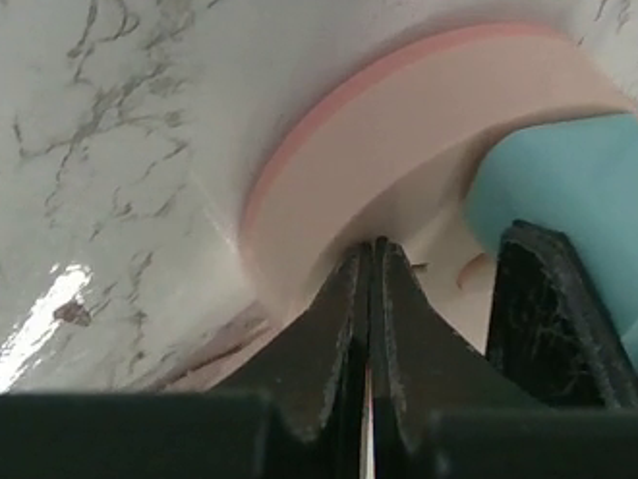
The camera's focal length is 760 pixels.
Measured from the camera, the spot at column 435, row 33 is 159 mm away.
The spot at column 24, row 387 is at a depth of 180 mm.
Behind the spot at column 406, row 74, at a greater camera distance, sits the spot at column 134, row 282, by 22 mm.
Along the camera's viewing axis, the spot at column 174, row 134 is 146 mm out.
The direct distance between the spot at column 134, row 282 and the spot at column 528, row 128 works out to 91 mm.
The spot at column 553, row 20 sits 175 mm from the camera.
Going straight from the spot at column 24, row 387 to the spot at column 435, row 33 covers 122 mm.
